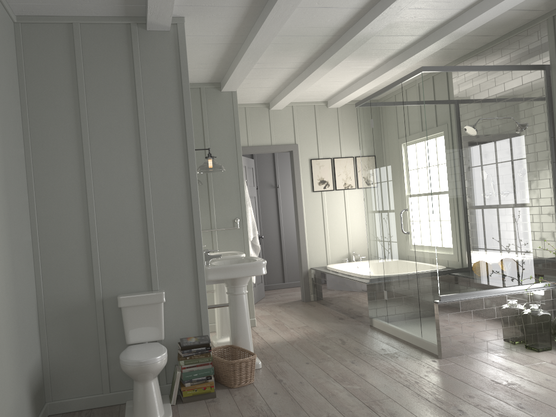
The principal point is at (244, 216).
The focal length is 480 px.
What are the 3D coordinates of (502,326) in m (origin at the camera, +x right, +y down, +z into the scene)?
(2.13, 0.91, 3.97)

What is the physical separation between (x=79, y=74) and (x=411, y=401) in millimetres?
3151

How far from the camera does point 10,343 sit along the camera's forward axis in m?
2.61

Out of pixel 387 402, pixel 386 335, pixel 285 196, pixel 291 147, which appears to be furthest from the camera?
pixel 285 196

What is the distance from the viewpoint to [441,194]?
3913 mm

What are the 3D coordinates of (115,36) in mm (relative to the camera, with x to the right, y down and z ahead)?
(-931, -1301, 3469)

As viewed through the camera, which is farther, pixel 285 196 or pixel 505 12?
pixel 285 196

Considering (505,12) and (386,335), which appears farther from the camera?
(386,335)

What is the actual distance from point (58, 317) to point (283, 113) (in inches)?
170

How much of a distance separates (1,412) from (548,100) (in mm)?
4628

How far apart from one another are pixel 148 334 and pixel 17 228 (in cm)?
113

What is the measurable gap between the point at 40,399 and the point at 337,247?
179 inches

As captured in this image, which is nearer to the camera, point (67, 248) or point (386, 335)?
point (67, 248)

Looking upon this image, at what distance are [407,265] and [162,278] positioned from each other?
87.8 inches

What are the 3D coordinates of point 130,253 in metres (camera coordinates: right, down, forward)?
(-0.82, 0.27, 3.47)

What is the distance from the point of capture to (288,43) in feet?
14.1

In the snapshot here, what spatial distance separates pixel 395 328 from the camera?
15.1 ft

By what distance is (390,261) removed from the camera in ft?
15.2

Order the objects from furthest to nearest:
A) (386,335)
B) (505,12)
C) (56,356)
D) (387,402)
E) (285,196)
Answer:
(285,196) > (386,335) > (505,12) > (56,356) > (387,402)

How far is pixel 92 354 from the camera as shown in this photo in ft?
11.2

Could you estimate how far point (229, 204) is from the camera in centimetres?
543

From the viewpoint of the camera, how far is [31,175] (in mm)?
3331

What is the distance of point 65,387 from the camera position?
11.0ft
